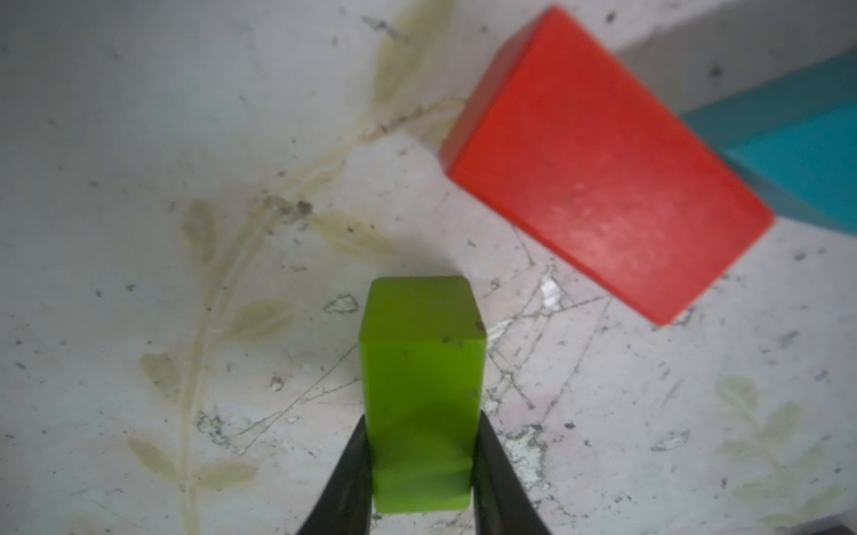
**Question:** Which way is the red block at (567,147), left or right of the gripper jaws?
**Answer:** Right

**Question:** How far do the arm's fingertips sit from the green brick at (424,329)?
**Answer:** 0.04 m

